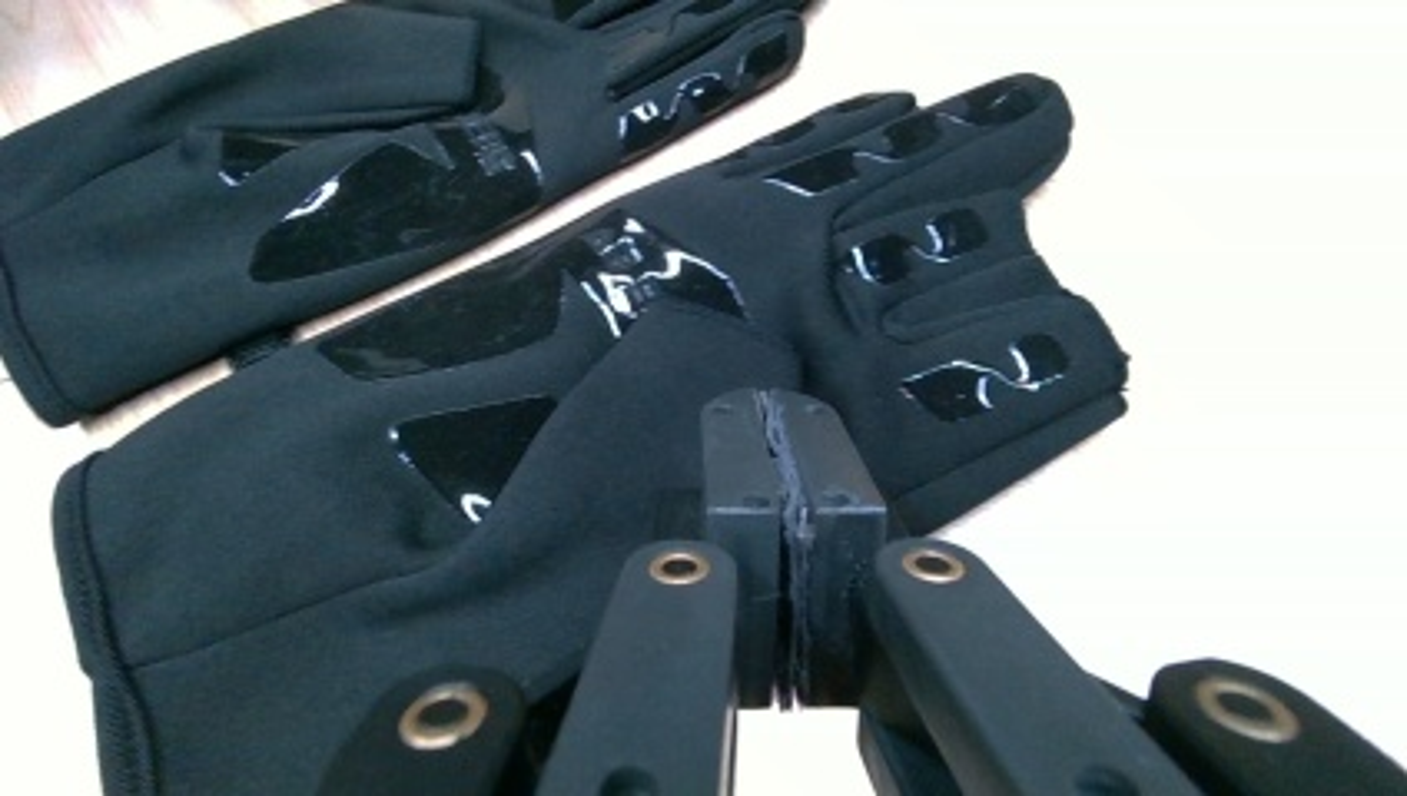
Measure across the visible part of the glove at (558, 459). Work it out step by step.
Physical size: about 18.6 cm
Edge pixels: (87, 669), (1031, 250)
Size in pixels = sqrt((1031 - 87)^2 + (669 - 250)^2) = 1033 px
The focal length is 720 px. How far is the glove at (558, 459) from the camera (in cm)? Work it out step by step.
Distance = focal length * physical size / size in pixels = 720 * 18.6 / 1033 = 13.0 cm
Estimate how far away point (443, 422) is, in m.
0.131
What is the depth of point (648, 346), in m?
0.132
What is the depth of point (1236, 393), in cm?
15.4
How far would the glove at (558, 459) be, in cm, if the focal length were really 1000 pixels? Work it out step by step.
Distance = focal length * physical size / size in pixels = 1000 * 18.6 / 1033 = 18.0 cm
